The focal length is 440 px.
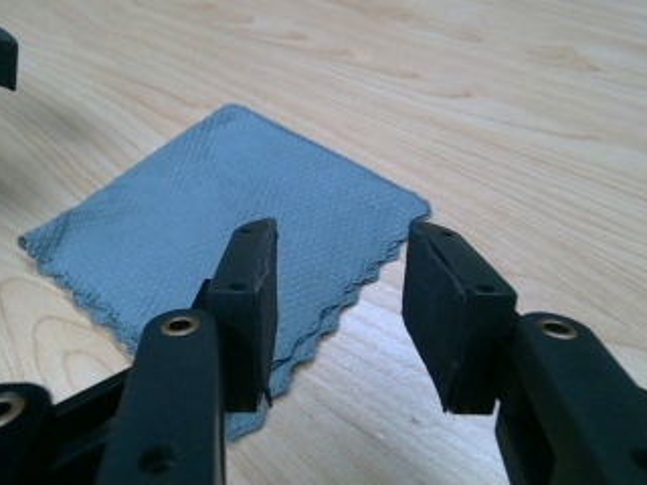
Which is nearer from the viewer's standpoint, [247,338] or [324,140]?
[247,338]

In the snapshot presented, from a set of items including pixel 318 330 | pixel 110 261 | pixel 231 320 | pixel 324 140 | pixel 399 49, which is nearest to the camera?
pixel 231 320

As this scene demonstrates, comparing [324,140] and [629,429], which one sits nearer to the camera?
[629,429]

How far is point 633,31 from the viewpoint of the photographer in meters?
0.28

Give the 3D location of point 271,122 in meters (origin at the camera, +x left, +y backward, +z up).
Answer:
(0.027, -0.223, 0.061)

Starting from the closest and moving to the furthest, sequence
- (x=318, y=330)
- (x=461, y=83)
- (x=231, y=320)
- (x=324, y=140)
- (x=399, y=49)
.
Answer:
(x=231, y=320), (x=318, y=330), (x=324, y=140), (x=461, y=83), (x=399, y=49)

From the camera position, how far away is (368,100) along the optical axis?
0.24 meters

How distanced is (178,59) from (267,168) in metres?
0.13

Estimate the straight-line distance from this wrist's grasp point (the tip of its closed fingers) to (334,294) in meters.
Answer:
0.05

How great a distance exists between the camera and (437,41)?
0.909 ft

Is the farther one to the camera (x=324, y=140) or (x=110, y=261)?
(x=324, y=140)

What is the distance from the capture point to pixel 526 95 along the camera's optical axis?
23.8 cm

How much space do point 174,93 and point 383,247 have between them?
0.16 meters

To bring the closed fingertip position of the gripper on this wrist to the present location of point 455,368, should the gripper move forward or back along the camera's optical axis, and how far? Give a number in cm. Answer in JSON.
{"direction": "back", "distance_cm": 3.2}

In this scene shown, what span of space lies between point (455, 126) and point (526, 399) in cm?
18.0

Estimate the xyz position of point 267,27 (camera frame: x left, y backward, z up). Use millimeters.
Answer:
(39, -301, 149)

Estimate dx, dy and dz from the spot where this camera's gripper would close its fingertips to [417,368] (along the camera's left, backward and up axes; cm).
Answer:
(-2.7, -3.4, -3.3)

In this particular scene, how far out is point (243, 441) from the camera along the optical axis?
0.13m

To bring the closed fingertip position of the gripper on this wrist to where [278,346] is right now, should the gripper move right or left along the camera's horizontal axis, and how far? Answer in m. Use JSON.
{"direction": "left", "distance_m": 0.020}

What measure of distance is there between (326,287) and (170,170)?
0.10m

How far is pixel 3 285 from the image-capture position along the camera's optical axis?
0.17 meters

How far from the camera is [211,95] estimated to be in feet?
0.83

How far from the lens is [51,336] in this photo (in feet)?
0.52

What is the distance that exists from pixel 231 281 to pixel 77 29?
33.3 cm

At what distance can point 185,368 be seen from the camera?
6.1cm

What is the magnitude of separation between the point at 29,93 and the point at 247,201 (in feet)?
0.59

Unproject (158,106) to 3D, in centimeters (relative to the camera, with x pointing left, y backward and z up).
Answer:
(9.5, -24.9, 7.9)
